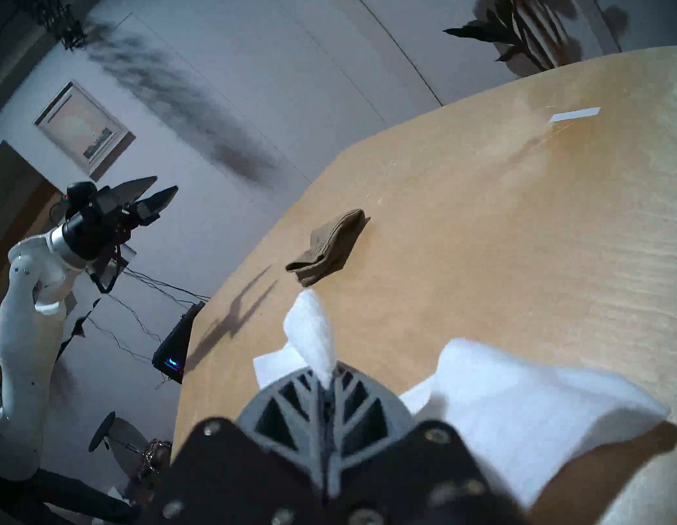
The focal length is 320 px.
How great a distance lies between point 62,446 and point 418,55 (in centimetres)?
396.7

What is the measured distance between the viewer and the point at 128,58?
1834 millimetres

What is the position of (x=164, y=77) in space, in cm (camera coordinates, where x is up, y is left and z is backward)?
(125.5, 116.3, -194.7)

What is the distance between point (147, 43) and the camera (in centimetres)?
186.1

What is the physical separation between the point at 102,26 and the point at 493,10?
93.06 inches

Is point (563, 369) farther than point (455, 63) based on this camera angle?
No

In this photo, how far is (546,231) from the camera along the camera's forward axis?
178 millimetres

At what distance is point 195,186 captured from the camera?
2.14 metres

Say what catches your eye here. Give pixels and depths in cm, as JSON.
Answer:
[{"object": "white sock", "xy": [512, 413], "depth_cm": 11.9}]

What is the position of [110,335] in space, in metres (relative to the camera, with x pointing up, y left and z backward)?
(-0.517, 1.641, -2.056)

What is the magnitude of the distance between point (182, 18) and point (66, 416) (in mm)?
3043

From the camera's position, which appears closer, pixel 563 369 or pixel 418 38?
pixel 563 369

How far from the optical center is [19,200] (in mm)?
1802

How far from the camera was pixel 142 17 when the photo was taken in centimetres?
180.8

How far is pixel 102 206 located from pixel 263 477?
465mm

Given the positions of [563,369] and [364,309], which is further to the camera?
[364,309]

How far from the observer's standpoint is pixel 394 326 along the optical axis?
0.717ft

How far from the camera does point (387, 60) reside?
209.3cm
